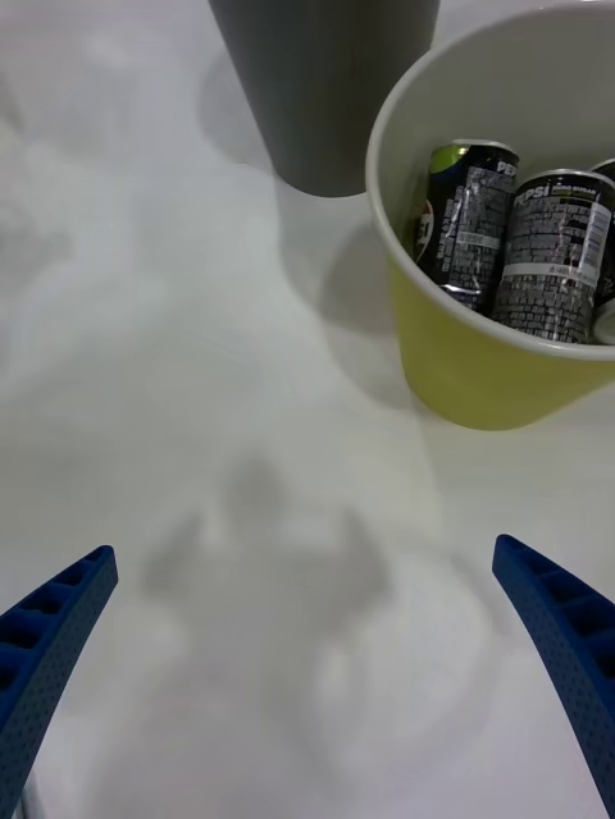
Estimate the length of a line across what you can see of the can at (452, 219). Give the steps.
Physical size ≈ 4.9 cm
Edge pixels: (422, 214), (505, 230)
Apparent size = √((505 − 422)² + (230 − 214)²) = 85 px
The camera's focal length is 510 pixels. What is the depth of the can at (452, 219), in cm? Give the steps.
Depth = focal length × physical size / apparent size = 510 × 4.9 / 85 = 29.4 cm
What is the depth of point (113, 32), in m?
0.64
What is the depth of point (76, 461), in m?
0.48
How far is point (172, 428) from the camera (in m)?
0.47
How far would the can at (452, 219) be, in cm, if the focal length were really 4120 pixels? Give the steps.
Depth = focal length × physical size / apparent size = 4120 × 4.9 / 85 = 237.5 cm
